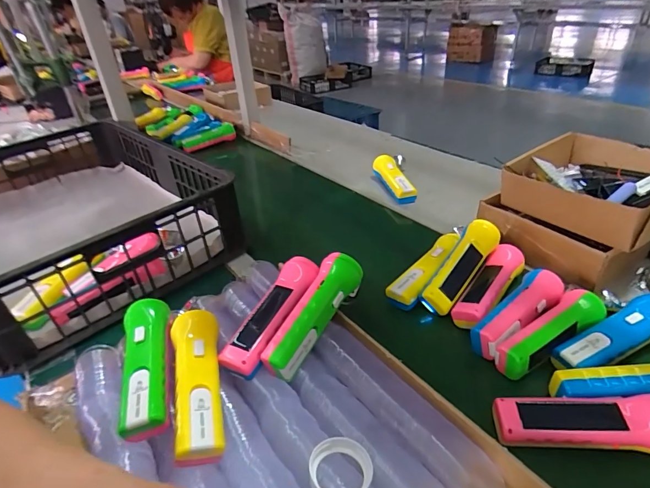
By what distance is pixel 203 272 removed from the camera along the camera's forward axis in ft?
2.125

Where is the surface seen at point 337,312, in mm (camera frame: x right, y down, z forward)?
(15, 83, 473)

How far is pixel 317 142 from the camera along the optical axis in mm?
1152

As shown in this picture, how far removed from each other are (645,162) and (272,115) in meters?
1.144

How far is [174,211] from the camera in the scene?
57.3 centimetres

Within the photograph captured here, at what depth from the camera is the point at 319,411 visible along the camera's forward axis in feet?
1.326

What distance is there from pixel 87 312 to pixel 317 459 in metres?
0.395

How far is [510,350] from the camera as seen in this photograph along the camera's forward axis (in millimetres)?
440

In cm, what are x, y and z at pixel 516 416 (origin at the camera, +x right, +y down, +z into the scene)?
(18.9, 17.0, 38.4)

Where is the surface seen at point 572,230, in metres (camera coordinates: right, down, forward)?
(0.361, -0.020, 0.569)

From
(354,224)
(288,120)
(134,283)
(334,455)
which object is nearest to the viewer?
(334,455)

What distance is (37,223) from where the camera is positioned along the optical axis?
0.881 m

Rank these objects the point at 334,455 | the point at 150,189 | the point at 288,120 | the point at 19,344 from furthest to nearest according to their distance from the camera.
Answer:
1. the point at 288,120
2. the point at 150,189
3. the point at 19,344
4. the point at 334,455

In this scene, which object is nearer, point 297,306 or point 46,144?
point 297,306

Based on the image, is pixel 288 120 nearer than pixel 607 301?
No

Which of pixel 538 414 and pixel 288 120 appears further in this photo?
pixel 288 120

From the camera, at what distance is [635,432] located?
1.185 feet

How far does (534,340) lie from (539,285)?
0.106 meters

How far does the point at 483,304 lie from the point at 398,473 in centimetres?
24.6

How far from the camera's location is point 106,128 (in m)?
0.975

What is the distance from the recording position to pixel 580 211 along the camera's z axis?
54.5 cm

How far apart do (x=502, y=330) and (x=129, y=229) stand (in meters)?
0.504

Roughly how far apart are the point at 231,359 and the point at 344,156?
30.21 inches
